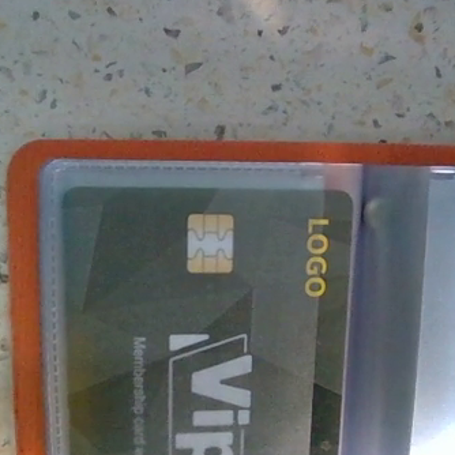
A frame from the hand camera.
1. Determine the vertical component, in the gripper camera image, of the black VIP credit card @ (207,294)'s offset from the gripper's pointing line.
Up 0.017 meters.
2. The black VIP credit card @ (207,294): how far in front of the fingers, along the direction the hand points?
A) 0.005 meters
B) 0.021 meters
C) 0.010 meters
B)
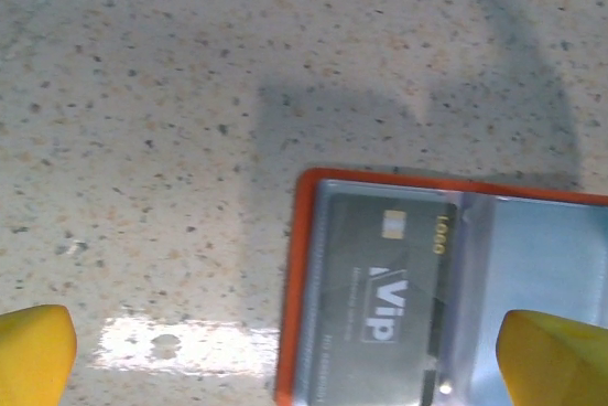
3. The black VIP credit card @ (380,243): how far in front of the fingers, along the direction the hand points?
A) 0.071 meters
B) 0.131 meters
A)
